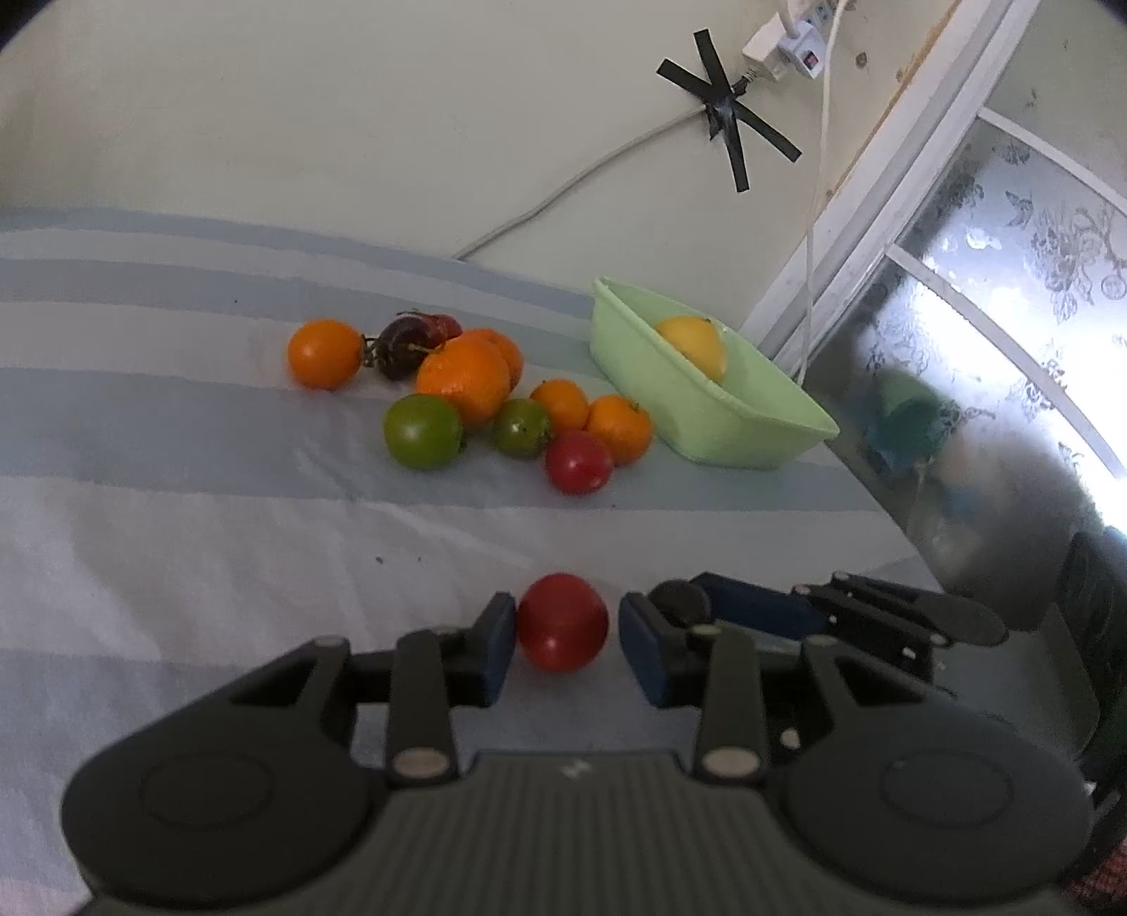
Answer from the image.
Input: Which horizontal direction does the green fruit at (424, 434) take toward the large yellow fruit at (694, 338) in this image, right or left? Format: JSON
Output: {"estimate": "right"}
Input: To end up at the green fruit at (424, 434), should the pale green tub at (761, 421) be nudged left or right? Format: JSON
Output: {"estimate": "left"}
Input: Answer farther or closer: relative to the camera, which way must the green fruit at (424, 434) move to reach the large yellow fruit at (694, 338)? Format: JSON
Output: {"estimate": "farther"}
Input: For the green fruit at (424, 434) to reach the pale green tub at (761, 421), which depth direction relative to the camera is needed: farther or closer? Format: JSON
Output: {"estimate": "farther"}
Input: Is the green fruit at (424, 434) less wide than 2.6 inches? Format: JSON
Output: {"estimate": true}
